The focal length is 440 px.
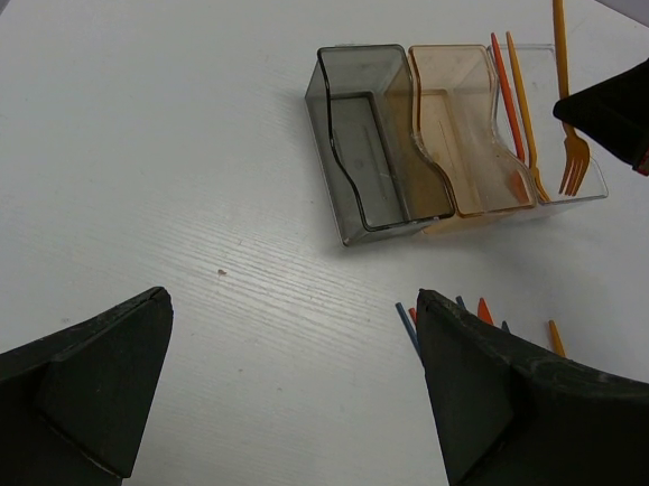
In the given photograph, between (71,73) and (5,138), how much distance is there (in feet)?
0.25

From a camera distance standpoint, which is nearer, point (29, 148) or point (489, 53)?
point (29, 148)

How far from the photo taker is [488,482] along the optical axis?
0.09 metres

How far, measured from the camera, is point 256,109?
0.40 meters

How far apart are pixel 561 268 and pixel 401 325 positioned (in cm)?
18.7

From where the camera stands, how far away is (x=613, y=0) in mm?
580

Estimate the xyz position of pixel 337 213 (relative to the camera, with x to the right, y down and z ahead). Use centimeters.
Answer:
(1.2, -2.6, 39.4)

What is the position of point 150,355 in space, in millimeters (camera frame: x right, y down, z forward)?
(-52, 34, 129)

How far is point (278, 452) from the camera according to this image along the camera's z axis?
1.091 ft

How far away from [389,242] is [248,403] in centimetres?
18.5

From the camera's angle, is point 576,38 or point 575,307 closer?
point 575,307

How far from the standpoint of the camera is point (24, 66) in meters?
0.36

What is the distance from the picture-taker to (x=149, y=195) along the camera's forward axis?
0.36 meters

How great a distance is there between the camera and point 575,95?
0.33 metres

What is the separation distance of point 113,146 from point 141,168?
0.098 ft

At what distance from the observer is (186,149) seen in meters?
0.38

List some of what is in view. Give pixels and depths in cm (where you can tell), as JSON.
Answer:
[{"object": "loose utensils", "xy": [406, 318], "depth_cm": 38.9}, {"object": "yellow-orange fork", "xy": [563, 77]}]
